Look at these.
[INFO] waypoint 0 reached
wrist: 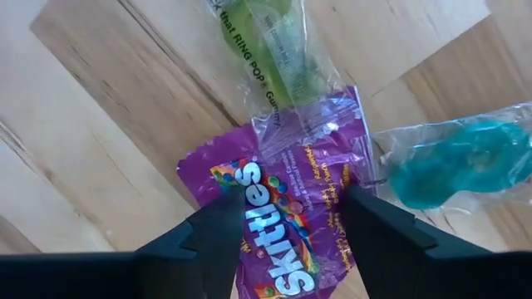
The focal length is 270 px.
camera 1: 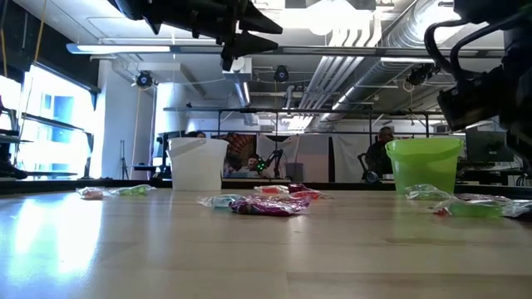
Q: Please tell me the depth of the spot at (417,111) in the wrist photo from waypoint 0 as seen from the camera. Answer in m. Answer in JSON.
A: {"estimate_m": 0.095}
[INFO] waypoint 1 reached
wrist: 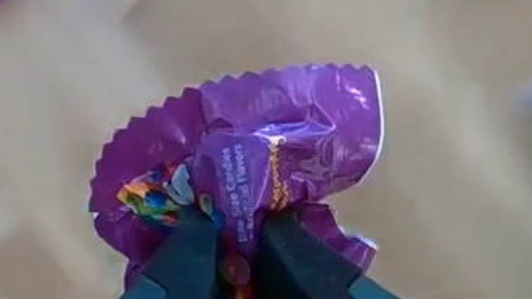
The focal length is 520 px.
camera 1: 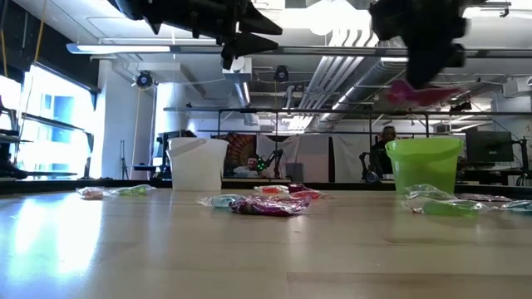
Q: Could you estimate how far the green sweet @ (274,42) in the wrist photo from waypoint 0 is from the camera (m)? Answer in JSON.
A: {"estimate_m": 0.090}
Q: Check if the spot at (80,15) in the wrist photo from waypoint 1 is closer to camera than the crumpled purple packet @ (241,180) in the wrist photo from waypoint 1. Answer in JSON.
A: {"estimate": false}
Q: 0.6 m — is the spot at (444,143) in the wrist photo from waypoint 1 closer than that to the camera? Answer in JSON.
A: {"estimate": true}
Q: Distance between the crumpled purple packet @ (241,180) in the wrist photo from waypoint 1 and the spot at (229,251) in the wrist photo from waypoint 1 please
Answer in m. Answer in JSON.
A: {"estimate_m": 0.013}
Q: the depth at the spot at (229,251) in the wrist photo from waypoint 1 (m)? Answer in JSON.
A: {"estimate_m": 0.092}
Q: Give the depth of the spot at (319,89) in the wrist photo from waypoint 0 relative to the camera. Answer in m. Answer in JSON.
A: {"estimate_m": 0.096}
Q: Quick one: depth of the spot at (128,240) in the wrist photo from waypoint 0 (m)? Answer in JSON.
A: {"estimate_m": 0.131}
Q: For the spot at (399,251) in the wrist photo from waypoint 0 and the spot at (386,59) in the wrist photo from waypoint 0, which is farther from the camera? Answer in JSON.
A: {"estimate": "spot at (386,59) in the wrist photo from waypoint 0"}
